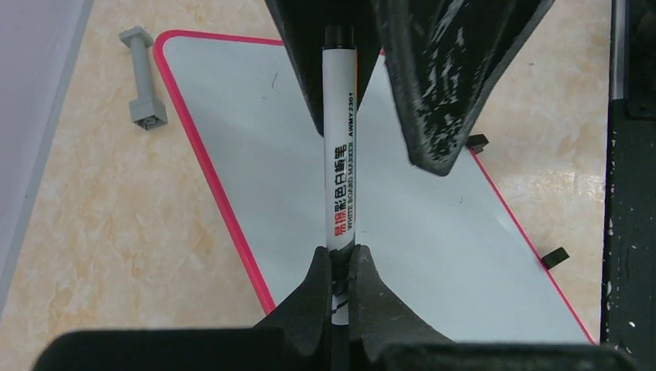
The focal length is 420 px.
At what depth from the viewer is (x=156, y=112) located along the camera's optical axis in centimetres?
53.8

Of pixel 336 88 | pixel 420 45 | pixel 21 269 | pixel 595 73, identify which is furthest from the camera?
pixel 21 269

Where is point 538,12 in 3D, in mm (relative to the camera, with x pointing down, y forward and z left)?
(-44, 105, -54)

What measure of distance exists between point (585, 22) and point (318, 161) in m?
0.395

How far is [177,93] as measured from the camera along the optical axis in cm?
27.2

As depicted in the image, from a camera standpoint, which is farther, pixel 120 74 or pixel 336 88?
pixel 120 74

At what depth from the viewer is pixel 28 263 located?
1.806ft

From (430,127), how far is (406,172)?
0.260 metres

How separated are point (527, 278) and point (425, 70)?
35.2 centimetres

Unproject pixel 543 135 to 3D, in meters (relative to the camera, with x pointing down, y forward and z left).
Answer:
(-0.057, 0.461, -0.244)

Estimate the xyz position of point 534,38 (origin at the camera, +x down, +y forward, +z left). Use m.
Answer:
(-0.176, 0.492, -0.247)

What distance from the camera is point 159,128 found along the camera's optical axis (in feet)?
1.844

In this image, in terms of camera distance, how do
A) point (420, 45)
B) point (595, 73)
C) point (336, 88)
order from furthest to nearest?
point (595, 73), point (336, 88), point (420, 45)

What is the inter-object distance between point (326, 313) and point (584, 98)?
492 millimetres

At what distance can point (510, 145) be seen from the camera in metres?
0.466

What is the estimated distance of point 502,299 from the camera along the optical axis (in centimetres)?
36.0

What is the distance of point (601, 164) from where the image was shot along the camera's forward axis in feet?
1.447

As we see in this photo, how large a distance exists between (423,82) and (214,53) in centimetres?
24.3

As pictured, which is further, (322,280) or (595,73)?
(595,73)

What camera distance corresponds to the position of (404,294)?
0.308 meters

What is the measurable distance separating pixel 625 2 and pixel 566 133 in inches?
6.90

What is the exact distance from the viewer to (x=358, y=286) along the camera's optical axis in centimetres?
10.1

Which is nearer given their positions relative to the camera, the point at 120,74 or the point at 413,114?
the point at 413,114
